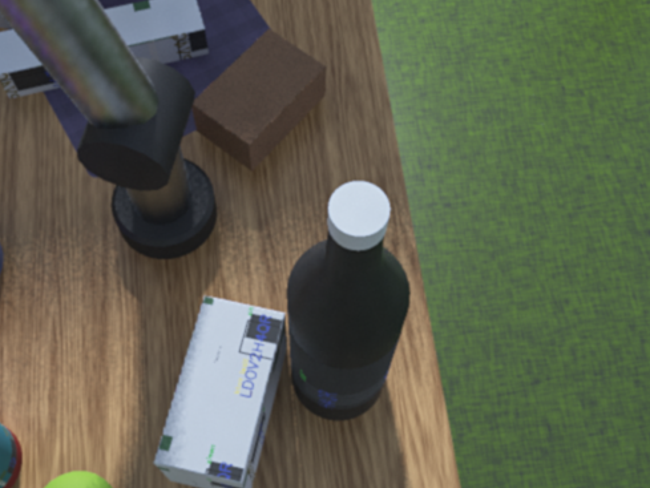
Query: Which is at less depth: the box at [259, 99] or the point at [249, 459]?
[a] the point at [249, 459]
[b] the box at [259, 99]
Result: [a]
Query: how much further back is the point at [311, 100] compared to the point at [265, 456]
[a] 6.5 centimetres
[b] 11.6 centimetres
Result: [b]
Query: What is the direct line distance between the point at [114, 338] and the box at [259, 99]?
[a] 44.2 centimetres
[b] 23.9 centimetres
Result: [b]
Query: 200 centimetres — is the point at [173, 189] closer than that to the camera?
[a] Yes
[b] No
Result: [a]
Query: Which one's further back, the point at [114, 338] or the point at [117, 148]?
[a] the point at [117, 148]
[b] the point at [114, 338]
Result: [b]
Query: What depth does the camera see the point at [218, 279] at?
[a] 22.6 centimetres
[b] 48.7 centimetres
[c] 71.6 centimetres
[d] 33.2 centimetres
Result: [c]
